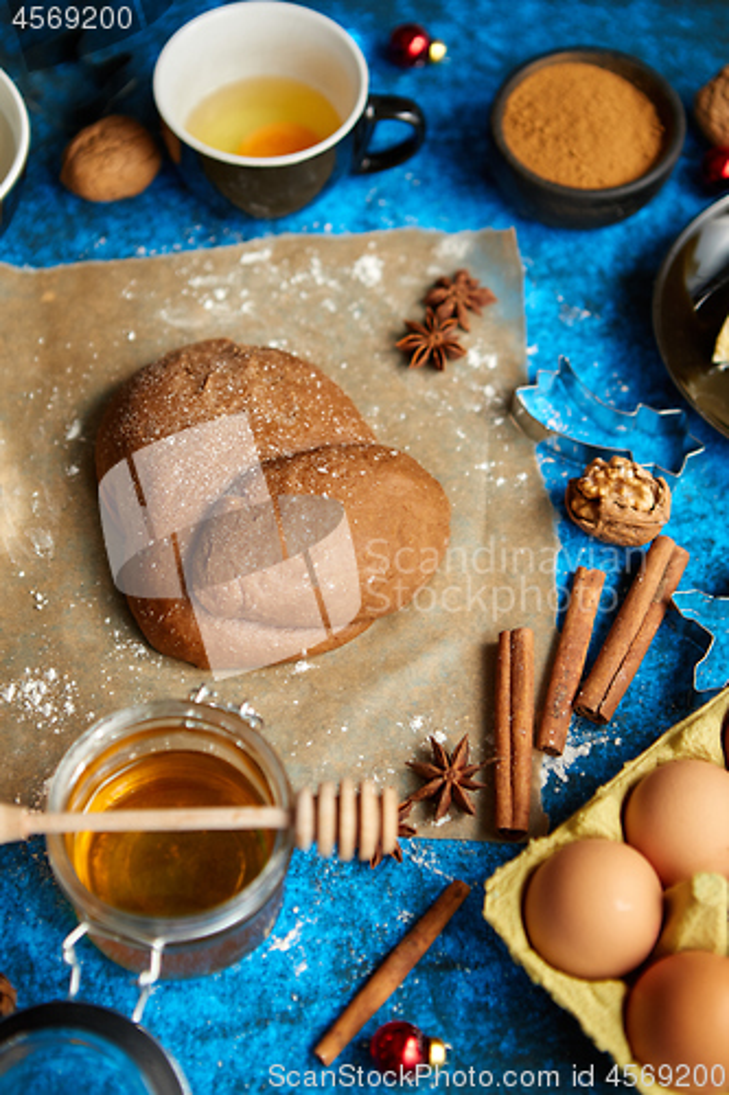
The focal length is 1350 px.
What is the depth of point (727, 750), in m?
0.503
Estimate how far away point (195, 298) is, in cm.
61.2
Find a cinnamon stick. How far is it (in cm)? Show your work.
Position in the image: (515, 730)
Edges: (513, 835), (519, 627)
Apparent size = √((519 − 513)² + (835 − 627)²) = 208 px
True size ≈ 8.3 cm
Depth = focal length × true size ÷ apparent size = 1350 × 8.3 ÷ 208 = 53.9 cm
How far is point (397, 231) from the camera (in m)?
0.630
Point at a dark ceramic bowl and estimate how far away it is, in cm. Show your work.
Position in the image: (574, 198)
Edges: (513, 202), (670, 86)
Apparent size = √((670 − 513)² + (202 − 86)²) = 195 px
True size ≈ 8.7 cm
Depth = focal length × true size ÷ apparent size = 1350 × 8.7 ÷ 195 = 60.2 cm
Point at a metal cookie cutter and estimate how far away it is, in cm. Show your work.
Position in the image: (600, 425)
Edges: (513, 397), (701, 452)
Apparent size = √((701 − 513)² + (452 − 397)²) = 196 px
True size ≈ 8.7 cm
Depth = focal length × true size ÷ apparent size = 1350 × 8.7 ÷ 196 = 59.9 cm
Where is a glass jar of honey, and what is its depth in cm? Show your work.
Position in the image: (171, 868)
Edges: (167, 701), (178, 975)
Apparent size = √((178 − 167)² + (975 − 701)²) = 274 px
True size ≈ 9.9 cm
Depth = focal length × true size ÷ apparent size = 1350 × 9.9 ÷ 274 = 48.8 cm
